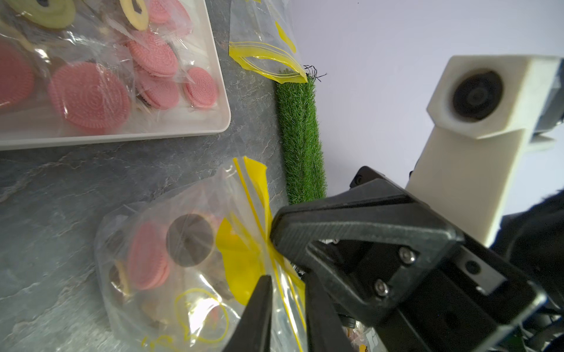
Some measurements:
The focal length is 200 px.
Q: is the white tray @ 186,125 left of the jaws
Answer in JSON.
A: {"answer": true}
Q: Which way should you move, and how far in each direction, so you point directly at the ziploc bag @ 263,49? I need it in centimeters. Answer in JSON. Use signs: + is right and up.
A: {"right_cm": -3.4, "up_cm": 11.2}
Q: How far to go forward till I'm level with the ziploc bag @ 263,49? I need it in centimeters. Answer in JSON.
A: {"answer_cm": 31.9}
